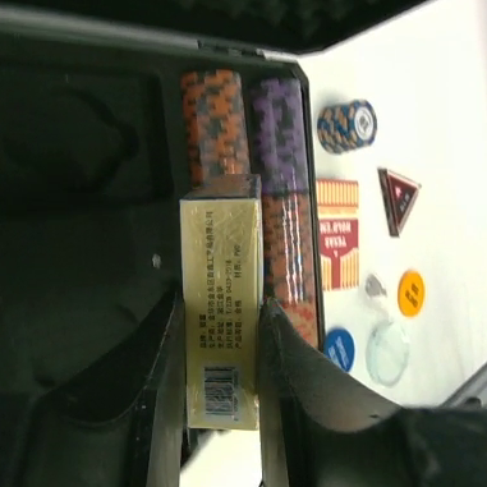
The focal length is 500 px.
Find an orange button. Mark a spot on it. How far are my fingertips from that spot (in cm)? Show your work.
Where the fingertips would meet: pixel (220, 310), depth ≈ 14.9 cm
Orange button: pixel (410, 293), depth ≈ 52.7 cm
Ahead = object depth - fingertip depth = 52.7 - 14.9 = 37.8 cm
Right of the fingertips ≈ 20.3 cm
Down from the fingertips ≈ 3.1 cm
Total distance = √(ahead² + right² + down²) = √(37.8² + 20.3² + 3.1²) = 43.0 cm
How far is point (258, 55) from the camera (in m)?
0.303
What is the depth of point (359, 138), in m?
0.412
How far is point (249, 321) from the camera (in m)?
0.134
